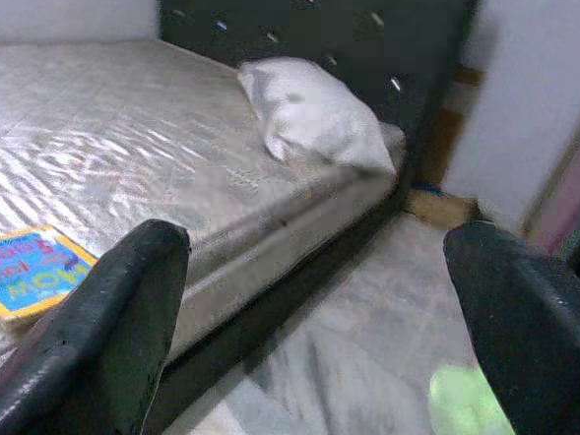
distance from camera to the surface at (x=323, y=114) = 1053 millimeters
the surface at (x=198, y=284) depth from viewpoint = 700 millimeters
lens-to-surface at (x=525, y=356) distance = 72 millimeters
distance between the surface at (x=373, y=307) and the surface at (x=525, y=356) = 1160 millimeters
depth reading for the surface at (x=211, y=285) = 723 millimeters
